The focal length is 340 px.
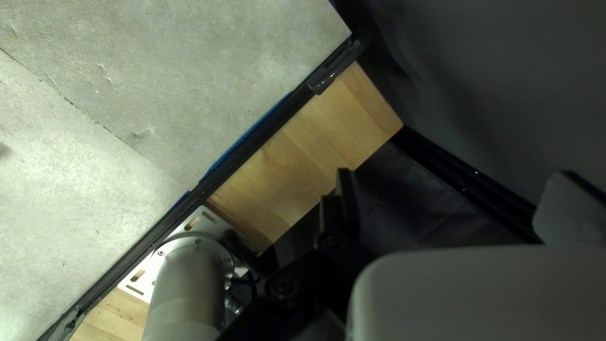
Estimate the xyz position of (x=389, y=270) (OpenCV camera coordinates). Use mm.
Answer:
(20, 23, 77)

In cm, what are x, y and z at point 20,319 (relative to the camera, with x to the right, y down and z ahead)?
(-41.8, 21.9, 50.0)

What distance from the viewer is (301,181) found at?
512 millimetres

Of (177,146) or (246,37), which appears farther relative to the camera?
(177,146)

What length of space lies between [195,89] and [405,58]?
1.077ft

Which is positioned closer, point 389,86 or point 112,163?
point 112,163

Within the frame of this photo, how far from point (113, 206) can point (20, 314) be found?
0.228 meters

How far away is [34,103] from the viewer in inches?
15.39

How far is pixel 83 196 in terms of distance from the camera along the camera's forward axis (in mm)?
447

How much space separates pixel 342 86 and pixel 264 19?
134 mm

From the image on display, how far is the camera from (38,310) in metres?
0.500

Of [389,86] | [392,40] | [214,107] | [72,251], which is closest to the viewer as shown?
[214,107]

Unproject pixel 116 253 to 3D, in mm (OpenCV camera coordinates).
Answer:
(-271, 119, 490)

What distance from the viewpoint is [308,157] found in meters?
0.499

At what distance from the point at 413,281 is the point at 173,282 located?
1.360ft

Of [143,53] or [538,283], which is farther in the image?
[143,53]

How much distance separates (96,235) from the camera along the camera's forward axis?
0.473m

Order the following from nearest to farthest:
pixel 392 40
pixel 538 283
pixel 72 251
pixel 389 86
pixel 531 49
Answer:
pixel 538 283 < pixel 531 49 < pixel 72 251 < pixel 392 40 < pixel 389 86

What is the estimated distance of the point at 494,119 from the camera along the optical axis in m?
0.442

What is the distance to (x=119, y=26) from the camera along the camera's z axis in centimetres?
37.9

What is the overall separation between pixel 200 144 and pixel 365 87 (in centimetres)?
24.1

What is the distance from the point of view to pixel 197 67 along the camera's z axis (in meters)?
0.413

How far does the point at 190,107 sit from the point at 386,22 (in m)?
0.312
